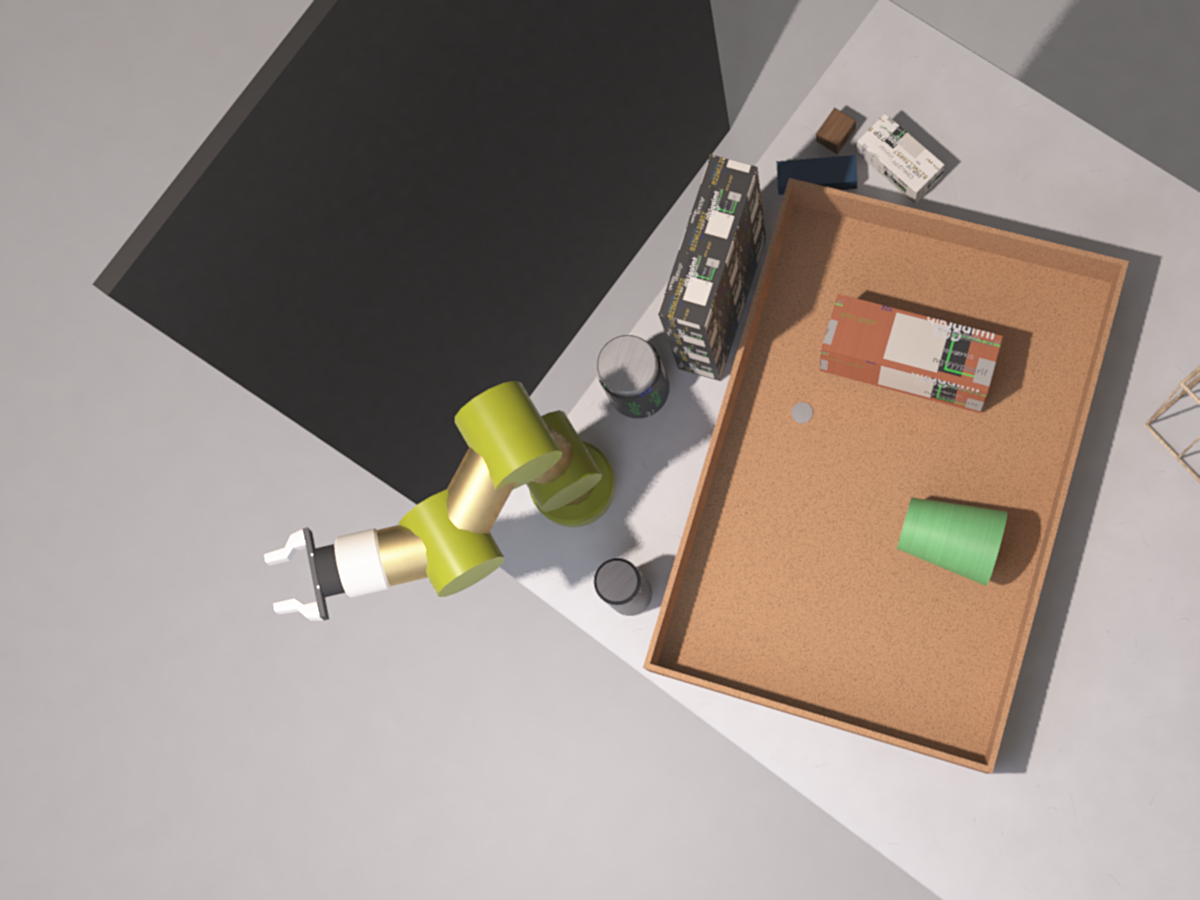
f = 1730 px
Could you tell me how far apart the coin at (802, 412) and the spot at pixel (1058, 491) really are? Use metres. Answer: roughly 0.31 meters
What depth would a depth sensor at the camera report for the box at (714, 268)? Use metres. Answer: roughly 1.84 meters
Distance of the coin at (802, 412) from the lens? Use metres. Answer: roughly 2.05 meters
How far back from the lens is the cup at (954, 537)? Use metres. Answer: roughly 1.92 meters
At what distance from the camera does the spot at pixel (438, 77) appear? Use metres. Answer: roughly 1.97 meters
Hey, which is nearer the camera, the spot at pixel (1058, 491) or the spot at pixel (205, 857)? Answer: the spot at pixel (1058, 491)
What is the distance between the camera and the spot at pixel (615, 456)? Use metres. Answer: roughly 2.08 meters
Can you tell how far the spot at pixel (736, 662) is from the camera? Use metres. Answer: roughly 2.01 meters
